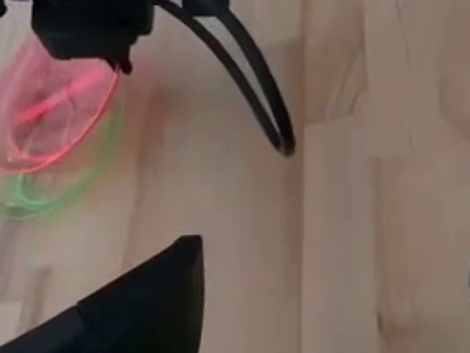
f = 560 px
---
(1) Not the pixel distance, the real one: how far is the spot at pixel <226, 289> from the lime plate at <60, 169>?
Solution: 198mm
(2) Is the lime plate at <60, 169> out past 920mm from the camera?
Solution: no
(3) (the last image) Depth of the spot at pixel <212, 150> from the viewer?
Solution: 411mm
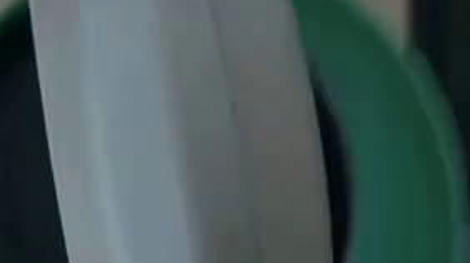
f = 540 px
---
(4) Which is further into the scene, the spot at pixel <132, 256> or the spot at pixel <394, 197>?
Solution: the spot at pixel <394, 197>
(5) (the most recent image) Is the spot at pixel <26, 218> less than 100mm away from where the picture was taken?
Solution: no
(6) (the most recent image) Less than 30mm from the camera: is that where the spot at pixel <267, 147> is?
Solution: no
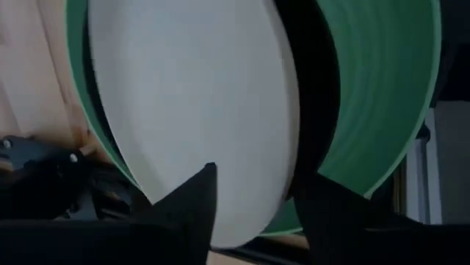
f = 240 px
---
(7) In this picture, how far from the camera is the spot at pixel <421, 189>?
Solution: 165mm
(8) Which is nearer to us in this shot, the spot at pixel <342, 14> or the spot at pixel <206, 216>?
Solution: the spot at pixel <206, 216>
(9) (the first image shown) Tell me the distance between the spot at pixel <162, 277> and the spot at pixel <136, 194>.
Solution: 349mm
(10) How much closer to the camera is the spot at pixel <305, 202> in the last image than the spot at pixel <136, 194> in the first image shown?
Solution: 342mm
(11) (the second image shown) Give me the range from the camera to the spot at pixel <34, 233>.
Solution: 273mm
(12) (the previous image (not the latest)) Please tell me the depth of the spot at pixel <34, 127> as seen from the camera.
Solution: 275mm
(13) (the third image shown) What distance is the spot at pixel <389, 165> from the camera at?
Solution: 145mm
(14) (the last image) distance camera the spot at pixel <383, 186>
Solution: 163mm
